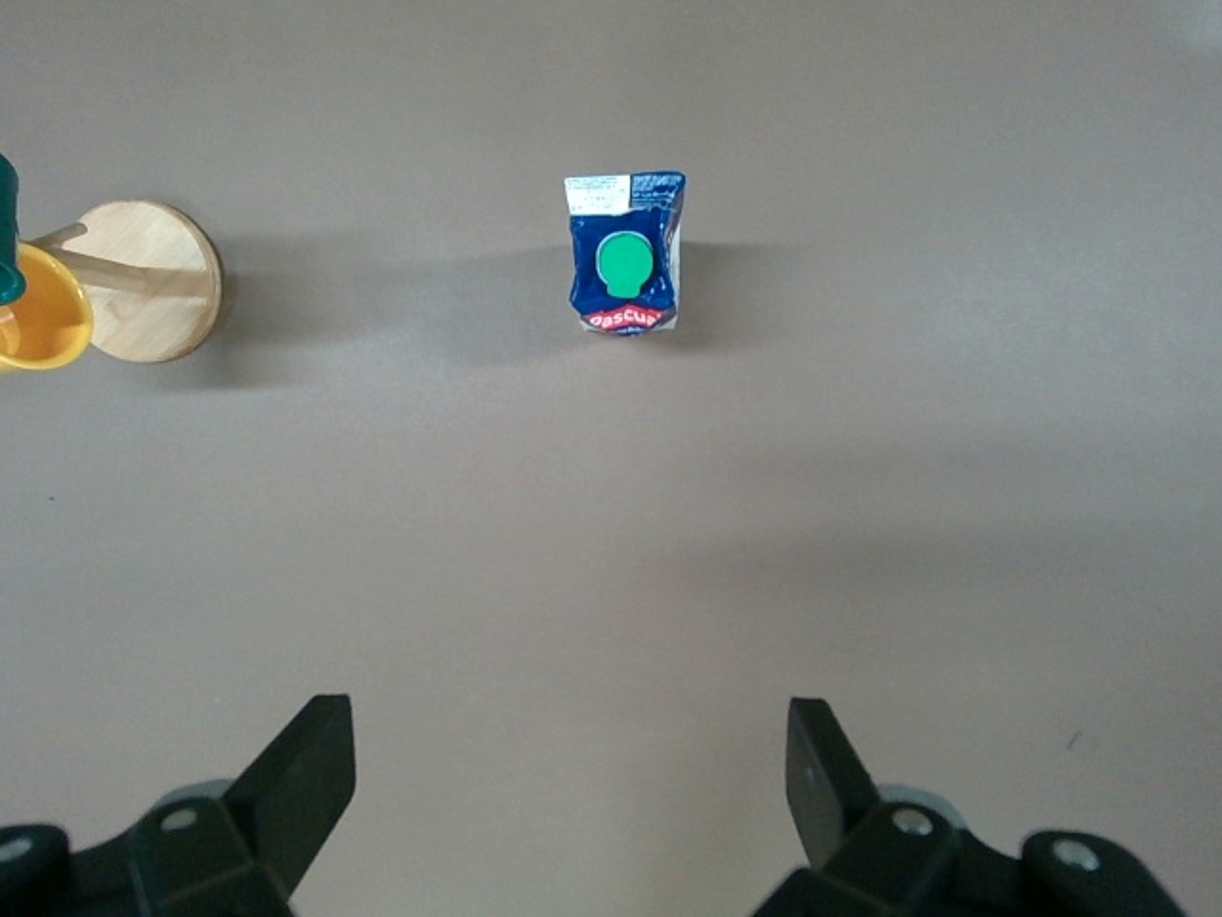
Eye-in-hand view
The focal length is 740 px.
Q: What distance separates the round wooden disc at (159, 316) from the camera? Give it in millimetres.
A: That's 606 mm.
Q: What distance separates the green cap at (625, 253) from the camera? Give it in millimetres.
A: That's 420 mm.
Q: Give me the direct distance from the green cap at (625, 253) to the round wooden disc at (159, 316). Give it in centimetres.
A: About 43 cm.
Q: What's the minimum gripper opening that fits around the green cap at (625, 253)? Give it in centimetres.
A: Around 3 cm across.
